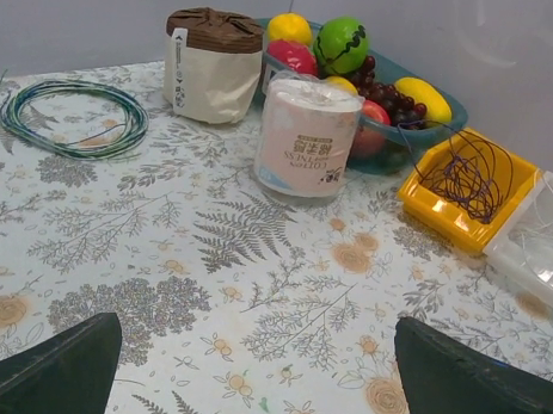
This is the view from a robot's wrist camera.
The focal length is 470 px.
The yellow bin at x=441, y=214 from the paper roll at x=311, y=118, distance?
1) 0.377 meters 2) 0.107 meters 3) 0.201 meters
3)
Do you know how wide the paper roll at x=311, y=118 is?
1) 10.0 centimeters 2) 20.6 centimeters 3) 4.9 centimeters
1)
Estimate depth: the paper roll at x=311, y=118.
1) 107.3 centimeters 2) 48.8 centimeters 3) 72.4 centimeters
2)
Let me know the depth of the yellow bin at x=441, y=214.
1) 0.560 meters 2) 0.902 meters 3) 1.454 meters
1)
